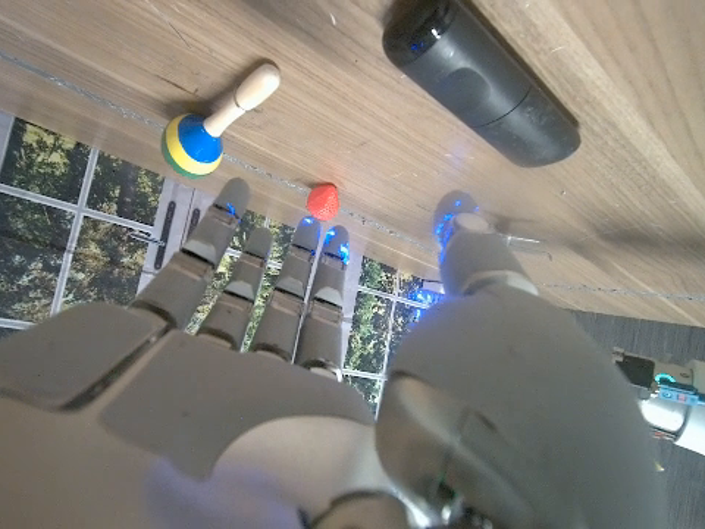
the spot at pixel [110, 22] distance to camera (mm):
221
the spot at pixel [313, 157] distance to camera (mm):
358
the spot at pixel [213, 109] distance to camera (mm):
303
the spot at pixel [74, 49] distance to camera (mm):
263
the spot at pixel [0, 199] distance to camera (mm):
479
